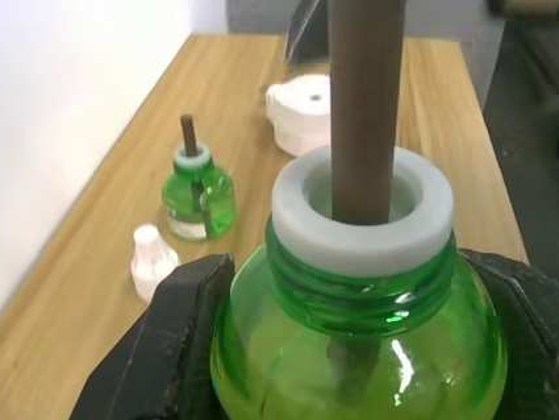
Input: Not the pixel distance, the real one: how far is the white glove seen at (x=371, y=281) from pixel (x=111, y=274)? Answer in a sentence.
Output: I can't find the white glove in this picture.
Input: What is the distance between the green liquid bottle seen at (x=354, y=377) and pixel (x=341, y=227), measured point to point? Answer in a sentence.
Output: That's roughly 2.0 centimetres.
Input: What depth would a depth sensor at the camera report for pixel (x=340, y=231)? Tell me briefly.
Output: Around 6.1 centimetres.
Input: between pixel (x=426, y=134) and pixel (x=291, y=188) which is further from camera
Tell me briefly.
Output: Probably pixel (x=426, y=134).
